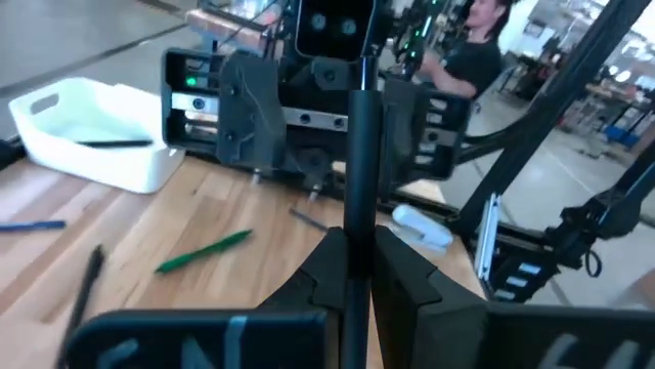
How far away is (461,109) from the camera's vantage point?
21.4 centimetres

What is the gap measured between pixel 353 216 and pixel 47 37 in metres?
3.526

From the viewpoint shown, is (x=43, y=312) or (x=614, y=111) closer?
(x=43, y=312)

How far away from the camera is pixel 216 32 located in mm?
1425

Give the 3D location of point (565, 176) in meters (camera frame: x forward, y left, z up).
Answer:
(3.812, -2.735, 0.123)

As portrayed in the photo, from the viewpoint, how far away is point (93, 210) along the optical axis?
427mm

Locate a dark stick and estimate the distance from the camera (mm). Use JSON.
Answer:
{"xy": [357, 175], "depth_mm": 100}

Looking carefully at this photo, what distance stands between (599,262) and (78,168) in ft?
3.101

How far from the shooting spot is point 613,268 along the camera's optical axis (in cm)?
250.3

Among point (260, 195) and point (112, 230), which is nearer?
point (112, 230)

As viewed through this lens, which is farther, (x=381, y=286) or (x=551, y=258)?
(x=551, y=258)

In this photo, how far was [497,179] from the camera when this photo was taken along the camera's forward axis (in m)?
0.586

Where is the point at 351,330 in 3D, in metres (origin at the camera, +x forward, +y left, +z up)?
(0.099, -0.007, -0.043)

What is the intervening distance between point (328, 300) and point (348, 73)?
6.03 inches

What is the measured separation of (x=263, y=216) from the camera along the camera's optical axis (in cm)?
52.4

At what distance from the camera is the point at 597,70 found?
1.537ft

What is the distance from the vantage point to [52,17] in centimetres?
287.2

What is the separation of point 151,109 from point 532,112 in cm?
60.7
